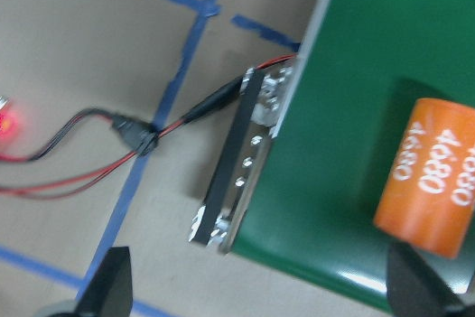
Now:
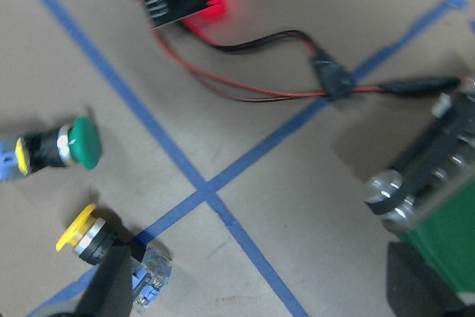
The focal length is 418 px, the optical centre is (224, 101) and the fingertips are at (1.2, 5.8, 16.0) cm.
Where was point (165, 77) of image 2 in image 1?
out of view
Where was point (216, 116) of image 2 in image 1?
[60, 218]
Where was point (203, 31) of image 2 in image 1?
[8, 152]
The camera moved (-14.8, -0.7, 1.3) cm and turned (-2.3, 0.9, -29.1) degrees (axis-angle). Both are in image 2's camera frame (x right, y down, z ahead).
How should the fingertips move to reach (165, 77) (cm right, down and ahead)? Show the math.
Same point in image 1: out of view, so can't triangulate
Estimated depth ~ 30.0 cm
Right of the camera = (x - centre x) * depth / focal length = (165 - 224) * 30.0 / 418 = -4.2 cm
Down from the camera = (y - centre y) * depth / focal length = (77 - 101) * 30.0 / 418 = -1.7 cm
From the fingertips = (right, down, depth) - fingertips = (-4.2, -1.7, 30.0) - (1.2, 5.8, 16.0) = (-5.4, -7.5, 14.0) cm
Between the fingers? no
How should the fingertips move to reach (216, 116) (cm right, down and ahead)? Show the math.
Same point in image 1: (60, 218)
Lens distortion: small
Without the rotation = (60, 218) rotated by (2.3, -0.9, 29.1) degrees = (21, 106)
Parallax in x = 21 - 216 = -195 px
Pixels from centre = 21 - 224 = -203 px
Depth = (focal length * move right - pixels from centre * move ahead) / parallax = (418 * (-14.8) - (-203) * 1.3) / (-195) = (-6186.4 - (-263.9)) / (-195) = -5922.5 / (-195) = 30.4 cm
Right of the camera = (x - centre x) * depth / focal length = (216 - 224) * 30.4 / 418 = -0.6 cm
Down from the camera = (y - centre y) * depth / focal length = (116 - 101) * 30.4 / 418 = 1.1 cm
From the fingertips = (right, down, depth) - fingertips = (-0.6, 1.1, 30.4) - (1.2, 5.8, 16.0) = (-1.8, -4.7, 14.4) cm
Between the fingers? no
